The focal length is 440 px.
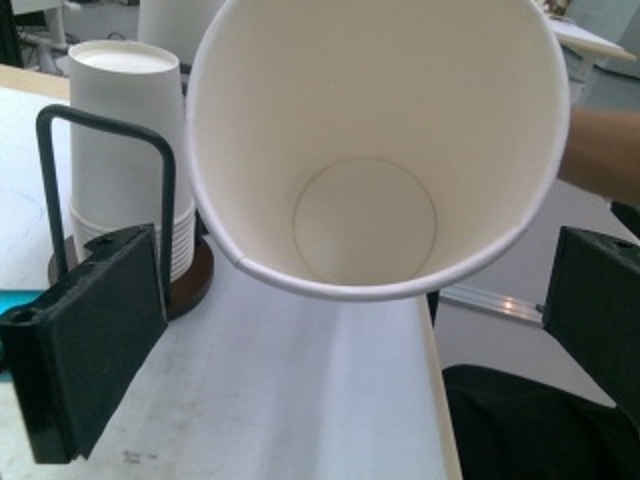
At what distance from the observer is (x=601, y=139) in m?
0.336

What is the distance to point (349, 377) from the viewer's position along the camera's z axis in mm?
275

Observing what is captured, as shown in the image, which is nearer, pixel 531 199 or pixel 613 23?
pixel 531 199

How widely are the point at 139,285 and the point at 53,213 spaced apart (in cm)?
19.9

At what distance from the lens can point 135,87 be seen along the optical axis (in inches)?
8.34

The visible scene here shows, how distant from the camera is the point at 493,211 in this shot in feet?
0.326

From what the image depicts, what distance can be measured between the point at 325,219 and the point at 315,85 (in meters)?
0.049

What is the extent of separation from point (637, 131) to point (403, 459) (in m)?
0.299

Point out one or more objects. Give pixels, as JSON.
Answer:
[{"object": "wire holder", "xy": [169, 199]}]

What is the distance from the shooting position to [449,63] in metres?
0.109

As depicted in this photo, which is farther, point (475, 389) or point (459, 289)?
point (459, 289)

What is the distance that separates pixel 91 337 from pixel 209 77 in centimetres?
5.6

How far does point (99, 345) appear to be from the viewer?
7.1 cm

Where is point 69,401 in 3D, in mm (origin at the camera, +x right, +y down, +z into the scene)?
(-37, 24, 63)

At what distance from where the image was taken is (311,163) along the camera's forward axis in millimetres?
149

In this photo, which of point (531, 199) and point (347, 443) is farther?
point (347, 443)

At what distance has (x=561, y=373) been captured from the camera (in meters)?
1.129

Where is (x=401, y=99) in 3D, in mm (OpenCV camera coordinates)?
(24, -42, 129)
